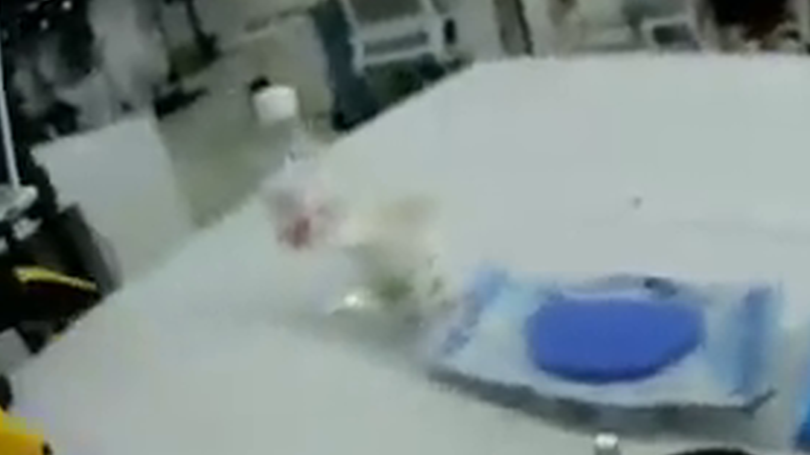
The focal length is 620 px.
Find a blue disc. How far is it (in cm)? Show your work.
Pixel: (616, 336)
Edges: (528, 339), (700, 339)
Apparent size = 700 - 528 = 172 px
True size ≈ 10.2 cm
Depth = focal length * true size / apparent size = 620 * 10.2 / 172 = 36.8 cm
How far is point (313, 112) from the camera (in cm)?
417.1
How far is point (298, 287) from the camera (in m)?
0.520
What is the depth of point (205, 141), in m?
4.033
